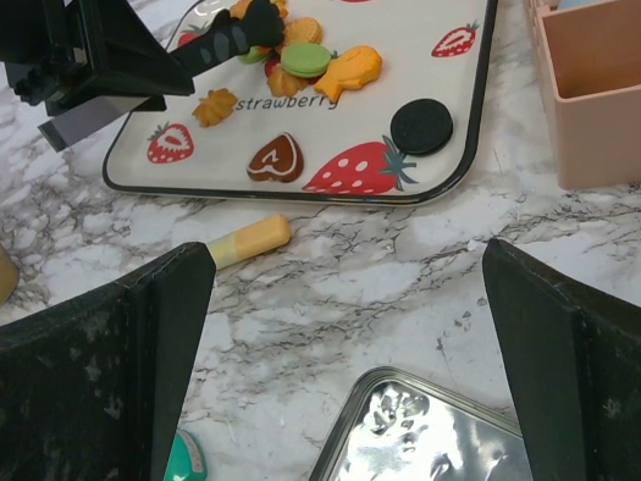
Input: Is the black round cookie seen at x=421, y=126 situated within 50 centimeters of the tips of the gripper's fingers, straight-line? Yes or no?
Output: Yes
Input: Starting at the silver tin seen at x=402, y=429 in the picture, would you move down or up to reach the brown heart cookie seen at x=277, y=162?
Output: up
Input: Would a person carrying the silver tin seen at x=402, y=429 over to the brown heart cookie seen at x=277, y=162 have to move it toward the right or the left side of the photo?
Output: left
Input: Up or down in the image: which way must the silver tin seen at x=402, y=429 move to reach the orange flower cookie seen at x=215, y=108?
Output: up
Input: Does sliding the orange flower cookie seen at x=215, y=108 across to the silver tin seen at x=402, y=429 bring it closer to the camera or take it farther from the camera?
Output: closer
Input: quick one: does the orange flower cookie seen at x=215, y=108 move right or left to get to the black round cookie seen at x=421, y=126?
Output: right
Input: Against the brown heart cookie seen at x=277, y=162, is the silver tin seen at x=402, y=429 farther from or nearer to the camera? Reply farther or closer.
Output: closer
